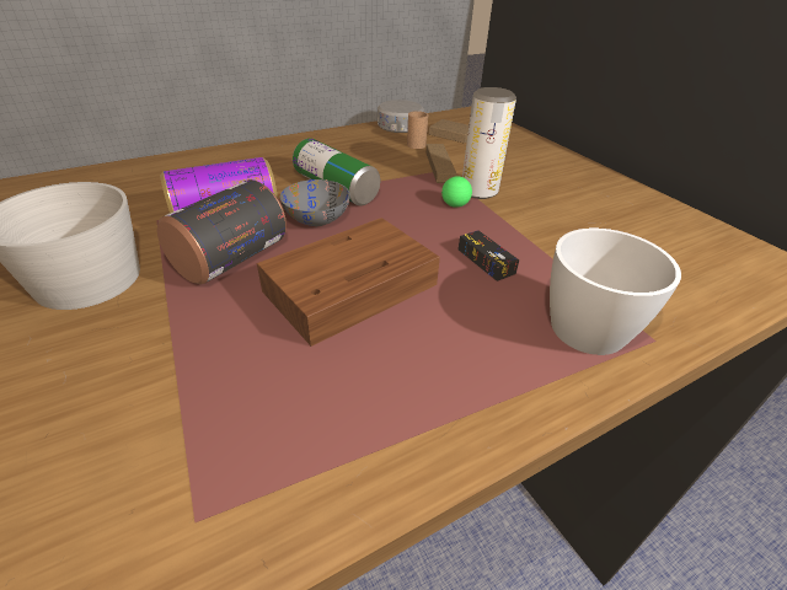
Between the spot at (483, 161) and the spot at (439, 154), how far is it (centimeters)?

13.5

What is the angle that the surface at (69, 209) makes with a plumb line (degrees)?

8

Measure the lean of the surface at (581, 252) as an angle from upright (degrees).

7

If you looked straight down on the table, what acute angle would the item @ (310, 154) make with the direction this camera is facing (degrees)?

45

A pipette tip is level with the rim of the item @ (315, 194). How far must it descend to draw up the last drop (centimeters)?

3.2

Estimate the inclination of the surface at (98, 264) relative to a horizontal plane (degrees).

82

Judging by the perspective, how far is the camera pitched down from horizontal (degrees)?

39

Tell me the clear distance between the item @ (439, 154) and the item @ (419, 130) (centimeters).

1.9

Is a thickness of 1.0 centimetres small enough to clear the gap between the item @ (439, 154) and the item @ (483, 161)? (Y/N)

Y.

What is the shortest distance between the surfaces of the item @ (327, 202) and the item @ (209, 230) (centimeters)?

2.4

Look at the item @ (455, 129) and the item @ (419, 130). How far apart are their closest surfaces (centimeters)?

4.0

